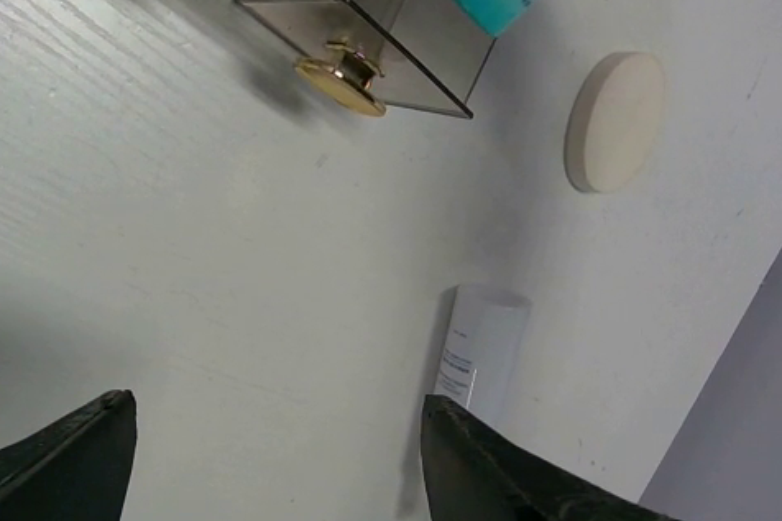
(1) Suppose the white tube is pushed on its left side, camera view. Does it slide toward the round cream puff?
Solution: yes
(2) Sweeping across the picture rightward, which of the white tube or the round cream puff gets touched last?
Solution: the round cream puff
(3) Reading the photo as a north-up map, which of the white tube or the round cream puff would you reach first when walking in from its southern edge?
Solution: the white tube
(4) If a banner gradually covered the image from the top down, which of the white tube or the round cream puff would be hidden first?
Solution: the round cream puff
